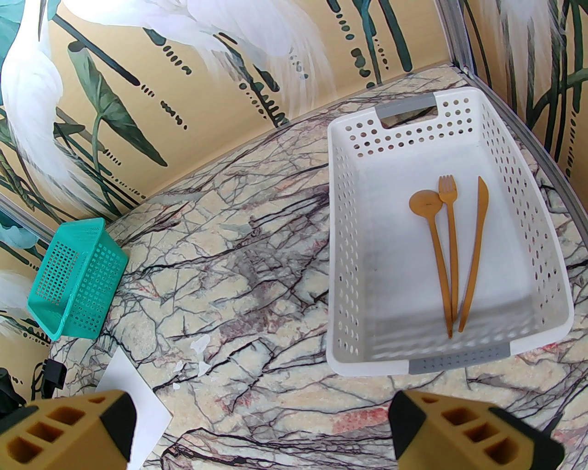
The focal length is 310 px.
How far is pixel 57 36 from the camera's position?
0.362m

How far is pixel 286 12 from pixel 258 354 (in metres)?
0.509

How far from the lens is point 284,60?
1.551ft

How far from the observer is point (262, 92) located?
52.5 centimetres

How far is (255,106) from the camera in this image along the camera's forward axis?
0.550 m

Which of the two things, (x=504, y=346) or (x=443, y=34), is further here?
(x=443, y=34)

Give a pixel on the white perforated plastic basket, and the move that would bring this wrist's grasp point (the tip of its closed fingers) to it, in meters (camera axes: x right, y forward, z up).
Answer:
(340, 229), offset (0.069, 0.199, 0.057)

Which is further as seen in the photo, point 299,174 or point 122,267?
point 122,267

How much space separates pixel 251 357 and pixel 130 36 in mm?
540

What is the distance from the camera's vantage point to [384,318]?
0.945 feet

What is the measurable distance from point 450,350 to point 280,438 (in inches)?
7.70

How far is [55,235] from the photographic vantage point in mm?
704

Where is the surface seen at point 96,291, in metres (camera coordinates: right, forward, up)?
(-0.325, 0.524, -0.104)

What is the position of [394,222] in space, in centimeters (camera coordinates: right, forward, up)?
(15.0, 33.5, 1.8)

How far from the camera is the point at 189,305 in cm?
44.5

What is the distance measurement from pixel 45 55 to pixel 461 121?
710 millimetres

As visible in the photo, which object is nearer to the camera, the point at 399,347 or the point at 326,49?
the point at 399,347

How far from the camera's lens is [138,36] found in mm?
407
